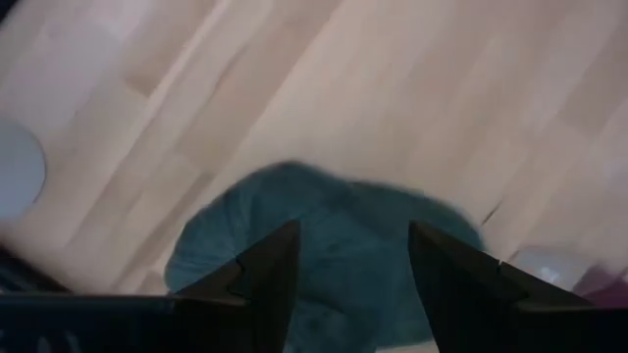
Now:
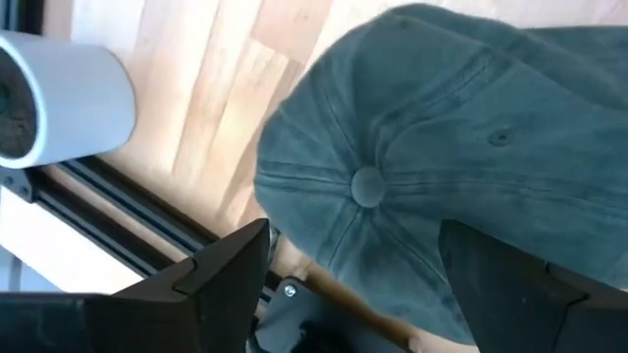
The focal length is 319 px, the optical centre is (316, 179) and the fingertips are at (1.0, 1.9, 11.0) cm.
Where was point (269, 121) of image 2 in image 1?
[190, 222]
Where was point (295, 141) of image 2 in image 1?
[209, 240]
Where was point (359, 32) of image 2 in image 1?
[258, 178]
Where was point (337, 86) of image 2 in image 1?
[241, 210]
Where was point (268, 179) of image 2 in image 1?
[182, 264]
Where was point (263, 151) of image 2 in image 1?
[183, 244]
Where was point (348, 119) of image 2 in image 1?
[246, 232]
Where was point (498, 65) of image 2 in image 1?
[331, 209]
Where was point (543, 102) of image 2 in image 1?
[353, 233]
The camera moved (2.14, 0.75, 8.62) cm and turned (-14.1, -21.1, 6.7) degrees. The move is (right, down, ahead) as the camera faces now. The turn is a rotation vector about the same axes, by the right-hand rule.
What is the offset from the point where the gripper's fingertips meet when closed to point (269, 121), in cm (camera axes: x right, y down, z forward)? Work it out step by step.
In image 1: (190, 222)
Lens distortion: small
Without the rotation = (190, 222) rotated by (14.1, 21.1, -6.7) degrees = (315, 149)
Disparity in x = 315 - 269 = 46 px
Pixels from centre = 315 - 316 = -1 px
Depth = (focal length * move right - pixels from centre * move ahead) / disparity = (319 * 2.14 - (-1) * 8.62) / 46 = (682.66 - (-8.62)) / 46 = 691.28 / 46 = 15.0 cm
Right of the camera = (x - centre x) * depth / focal length = (269 - 316) * 15.0 / 319 = -2.2 cm
Down from the camera = (y - centre y) * depth / focal length = (121 - 179) * 15.0 / 319 = -2.7 cm
Offset = (right, down, depth) - fingertips = (-2.2, -2.7, 15.0) - (1.0, 1.9, 11.0) = (-3.2, -4.6, 4.0) cm
Between the fingers? no
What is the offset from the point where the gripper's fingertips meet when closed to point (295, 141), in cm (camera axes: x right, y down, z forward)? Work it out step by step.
In image 1: (209, 240)
Lens distortion: small
Without the rotation = (209, 240) rotated by (14.1, 21.1, -6.7) degrees = (334, 164)
Disparity in x = 334 - 295 = 39 px
Pixels from centre = 334 - 316 = 18 px
Depth = (focal length * move right - pixels from centre * move ahead) / disparity = (319 * 2.14 - 18 * 8.62) / 39 = (682.66 - 155.16) / 39 = 527.5 / 39 = 13.5 cm
Right of the camera = (x - centre x) * depth / focal length = (295 - 316) * 13.5 / 319 = -0.9 cm
Down from the camera = (y - centre y) * depth / focal length = (141 - 179) * 13.5 / 319 = -1.6 cm
Offset = (right, down, depth) - fingertips = (-0.9, -1.6, 13.5) - (1.0, 1.9, 11.0) = (-1.9, -3.5, 2.5) cm
Between the fingers? no
